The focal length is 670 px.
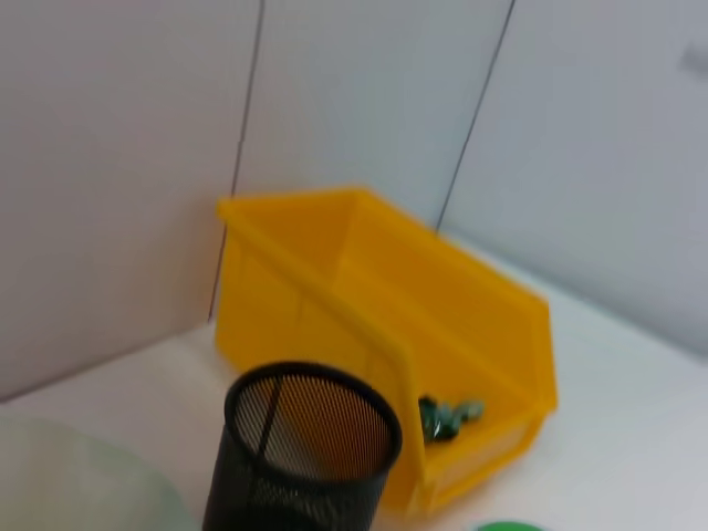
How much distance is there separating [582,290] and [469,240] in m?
0.147

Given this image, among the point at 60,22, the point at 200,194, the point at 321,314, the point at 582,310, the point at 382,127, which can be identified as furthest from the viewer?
the point at 582,310

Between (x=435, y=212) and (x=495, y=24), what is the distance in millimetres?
225

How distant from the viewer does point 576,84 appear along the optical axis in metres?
0.734

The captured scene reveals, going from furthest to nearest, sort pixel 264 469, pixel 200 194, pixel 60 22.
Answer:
1. pixel 200 194
2. pixel 60 22
3. pixel 264 469

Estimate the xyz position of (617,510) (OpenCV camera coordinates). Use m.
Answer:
(0.186, 0.167, 0.468)

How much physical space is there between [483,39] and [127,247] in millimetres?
468

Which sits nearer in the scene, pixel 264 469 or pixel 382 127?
pixel 264 469

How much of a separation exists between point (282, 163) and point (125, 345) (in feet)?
0.581

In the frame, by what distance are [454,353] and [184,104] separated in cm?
24.8

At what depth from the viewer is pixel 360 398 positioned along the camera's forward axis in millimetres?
339

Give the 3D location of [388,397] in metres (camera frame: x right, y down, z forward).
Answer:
(0.023, 0.070, 0.366)

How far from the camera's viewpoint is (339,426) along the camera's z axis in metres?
0.348

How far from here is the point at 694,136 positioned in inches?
27.32

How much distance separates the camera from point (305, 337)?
0.412 metres

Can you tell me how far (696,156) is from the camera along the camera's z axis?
0.699 meters

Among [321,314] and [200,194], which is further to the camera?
[200,194]

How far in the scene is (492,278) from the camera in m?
0.450

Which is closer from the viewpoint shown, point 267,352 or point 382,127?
point 267,352

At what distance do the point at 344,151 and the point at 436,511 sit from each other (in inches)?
12.13

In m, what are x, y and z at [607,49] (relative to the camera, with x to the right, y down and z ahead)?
(0.272, -0.228, 0.708)

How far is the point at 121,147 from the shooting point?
0.389 meters

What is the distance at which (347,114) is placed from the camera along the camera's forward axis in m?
0.566
